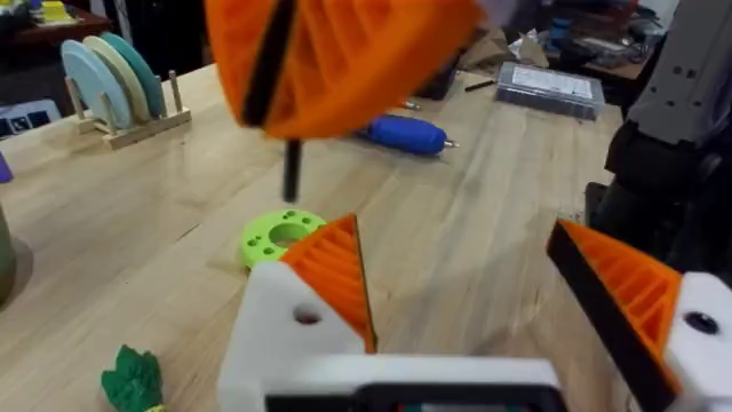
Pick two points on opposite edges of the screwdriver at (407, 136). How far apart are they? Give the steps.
Real span: about 4.8 cm
Opposite edges: (404, 151), (412, 118)
Apparent span = sqrt((412 - 404)^2 + (151 - 118)^2) = 34 px
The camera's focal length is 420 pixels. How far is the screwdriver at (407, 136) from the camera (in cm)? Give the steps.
Depth = focal length * real span / apparent span = 420 * 4.8 / 34 = 59.3 cm
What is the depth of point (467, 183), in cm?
55.0
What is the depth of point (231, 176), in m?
0.51
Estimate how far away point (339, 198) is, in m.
0.49
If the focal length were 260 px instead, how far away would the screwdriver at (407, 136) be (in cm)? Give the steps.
Depth = focal length * real span / apparent span = 260 * 4.8 / 34 = 36.7 cm
